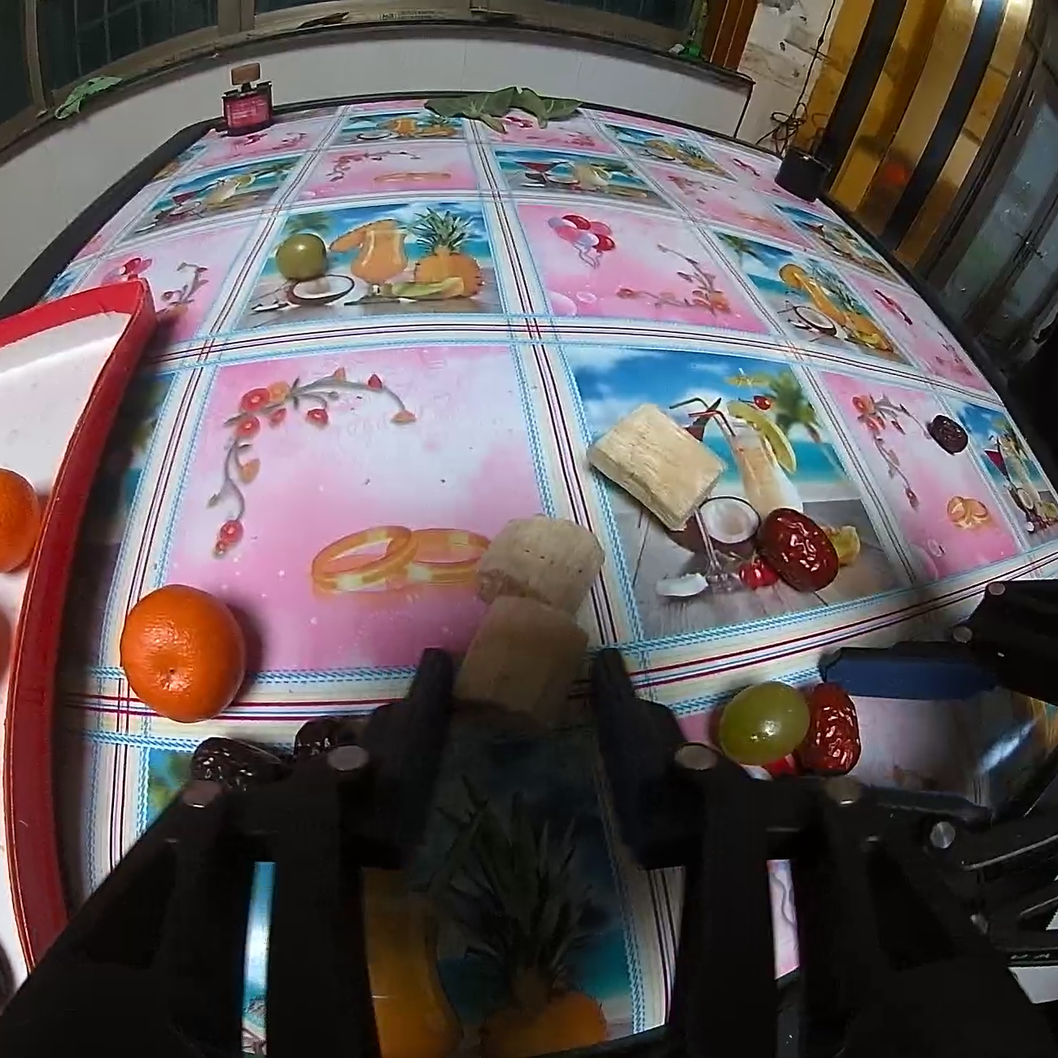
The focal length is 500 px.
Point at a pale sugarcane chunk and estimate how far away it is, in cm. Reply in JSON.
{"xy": [647, 453], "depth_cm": 14.5}
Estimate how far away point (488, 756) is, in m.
0.119
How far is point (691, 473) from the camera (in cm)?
14.2
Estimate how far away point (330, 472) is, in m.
0.157
